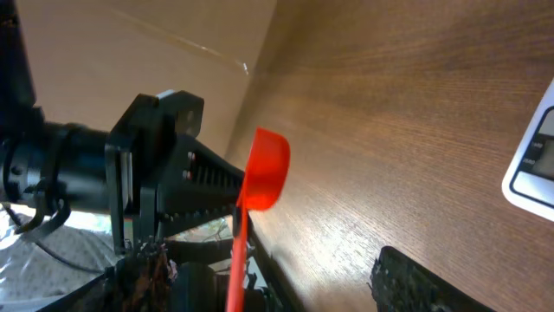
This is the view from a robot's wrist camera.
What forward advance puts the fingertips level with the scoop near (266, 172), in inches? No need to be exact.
About 3 in

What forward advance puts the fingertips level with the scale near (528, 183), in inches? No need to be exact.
About 3 in

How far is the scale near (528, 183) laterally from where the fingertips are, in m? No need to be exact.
Right: 0.15 m

